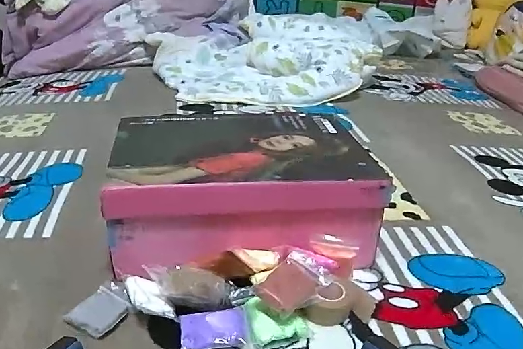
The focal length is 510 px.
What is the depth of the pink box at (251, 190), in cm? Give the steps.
Actual span ~ 28.3 cm
Opposite edges: (101, 197), (390, 185)
Span in the image = sqrt((390 - 101)**2 + (197 - 185)**2) = 289 px
Distance from the camera = focal length * actual span / span in the image = 510 * 28.3 / 289 = 49.9 cm
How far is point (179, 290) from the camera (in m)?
0.445
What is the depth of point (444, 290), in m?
0.501
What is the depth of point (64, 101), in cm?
108.3
